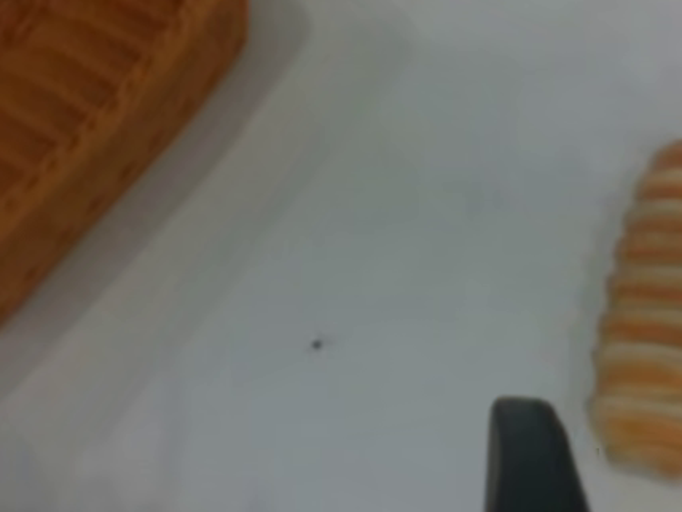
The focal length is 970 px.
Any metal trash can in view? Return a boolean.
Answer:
false
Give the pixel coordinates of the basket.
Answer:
x=10, y=77
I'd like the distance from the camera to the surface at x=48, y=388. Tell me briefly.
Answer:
The depth of the surface at x=48, y=388 is 476 mm.
